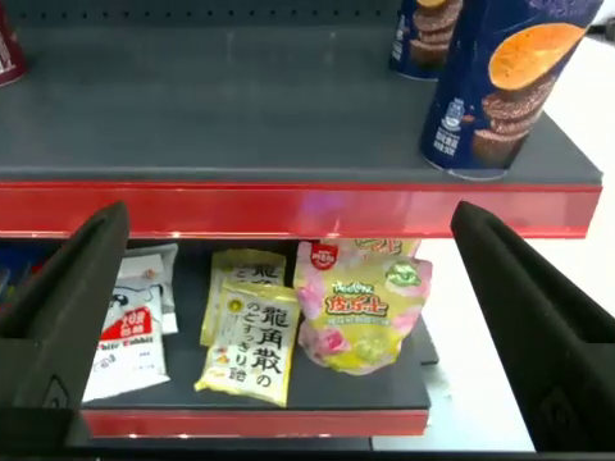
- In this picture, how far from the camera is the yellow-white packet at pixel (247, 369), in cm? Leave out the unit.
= 63.0
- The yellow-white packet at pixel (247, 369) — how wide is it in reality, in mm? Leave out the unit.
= 122
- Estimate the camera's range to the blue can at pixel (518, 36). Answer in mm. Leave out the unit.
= 230
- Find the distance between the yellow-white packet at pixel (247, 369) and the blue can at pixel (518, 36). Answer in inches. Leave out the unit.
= 21.1
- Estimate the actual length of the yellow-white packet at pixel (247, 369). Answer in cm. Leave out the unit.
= 18.8
